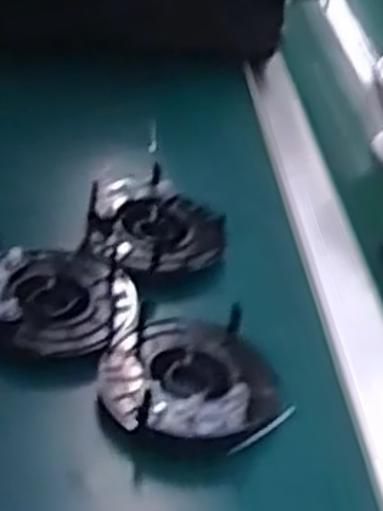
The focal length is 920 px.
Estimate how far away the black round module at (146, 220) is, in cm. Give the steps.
Endpoints: (86, 220), (225, 220)
Actual span: about 10.1 cm
Span in the image = 225 - 86 = 139 px
Depth = focal length * actual span / span in the image = 920 * 10.1 / 139 = 66.8 cm
